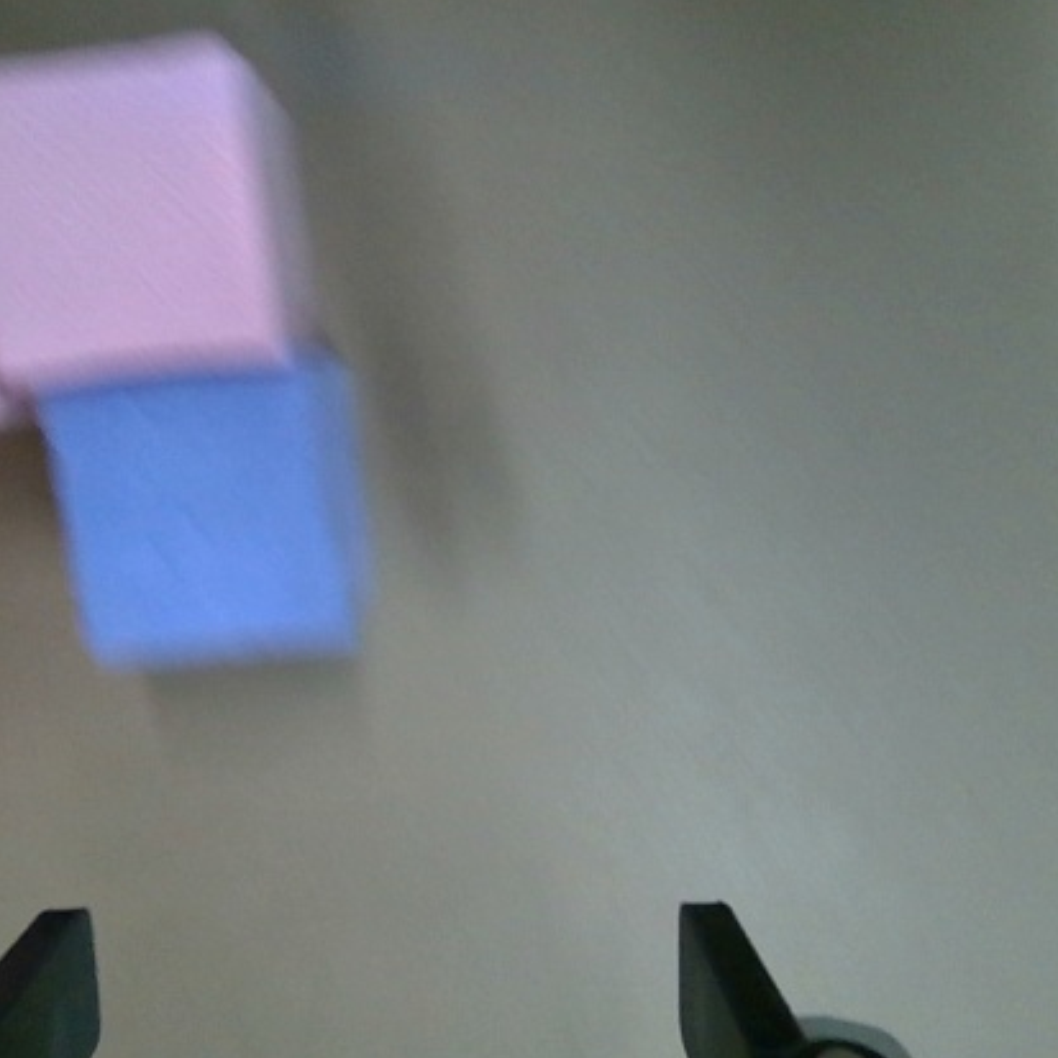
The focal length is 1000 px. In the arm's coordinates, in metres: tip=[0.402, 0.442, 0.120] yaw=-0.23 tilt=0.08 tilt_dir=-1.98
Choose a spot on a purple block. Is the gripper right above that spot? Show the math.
Purple block: pixel (121, 219)
Going straight down, the gripper lands at: (418, 682)
Error right in the image ≈ -0.055 m
Error up in the image ≈ 0.118 m
Image right, in the arm's axes = (cos(yaw), sin(yaw)) = (cos(-0.23), sin(-0.23)) = (0.974, -0.228)
Image up, in the arm's axes = (-sin(yaw), cos(yaw)) = (0.228, 0.974)
Move = error right * image right + error up * image up = -0.055 * (0.974, -0.228) + 0.118 * (0.228, 0.974) = (-0.027, 0.127) m
Target = tip + move = (0.402, 0.442) + (-0.027, 0.127) = (0.375, 0.569) m
Length of the move = sqrt((-0.027)^2 + 0.127^2) = 0.130 m
Lined up (within 0.02 m)? 0.130 >= 0.02, so no
